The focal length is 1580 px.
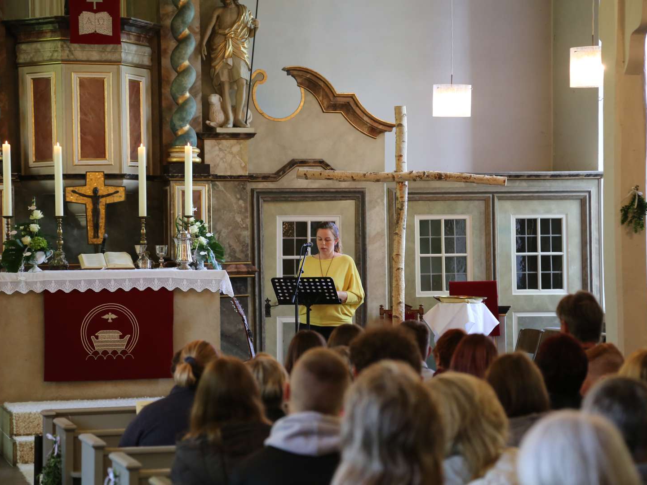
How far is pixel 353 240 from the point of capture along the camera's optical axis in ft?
56.7

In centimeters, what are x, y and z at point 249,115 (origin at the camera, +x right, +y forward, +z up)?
(-78, 1665, 134)

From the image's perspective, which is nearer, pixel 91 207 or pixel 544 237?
pixel 91 207

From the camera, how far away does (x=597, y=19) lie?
62.1 feet

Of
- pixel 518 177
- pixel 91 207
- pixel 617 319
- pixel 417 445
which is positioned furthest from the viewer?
pixel 518 177

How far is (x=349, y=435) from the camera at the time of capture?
11.2 ft

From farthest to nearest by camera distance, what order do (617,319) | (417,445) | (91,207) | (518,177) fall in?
(518,177) → (91,207) → (617,319) → (417,445)

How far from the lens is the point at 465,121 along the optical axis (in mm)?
20452

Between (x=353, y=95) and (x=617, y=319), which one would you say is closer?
(x=617, y=319)

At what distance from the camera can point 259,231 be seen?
17.1 meters

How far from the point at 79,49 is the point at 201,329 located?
3.79m

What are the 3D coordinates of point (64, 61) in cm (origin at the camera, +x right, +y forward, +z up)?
(-250, 1524, 175)

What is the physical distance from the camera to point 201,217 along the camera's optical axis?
51.7ft

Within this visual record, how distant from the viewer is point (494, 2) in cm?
2062

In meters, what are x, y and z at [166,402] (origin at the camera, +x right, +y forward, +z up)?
(-0.69, 6.93, -0.70)

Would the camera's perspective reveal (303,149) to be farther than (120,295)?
Yes

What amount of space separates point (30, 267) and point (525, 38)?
9844mm

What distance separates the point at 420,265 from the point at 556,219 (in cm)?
172

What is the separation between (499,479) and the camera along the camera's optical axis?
4.05 meters

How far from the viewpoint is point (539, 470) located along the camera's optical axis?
9.15ft

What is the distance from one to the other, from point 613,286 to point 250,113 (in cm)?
598

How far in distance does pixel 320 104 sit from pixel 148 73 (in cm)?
209

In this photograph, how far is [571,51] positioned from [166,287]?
5.07 metres
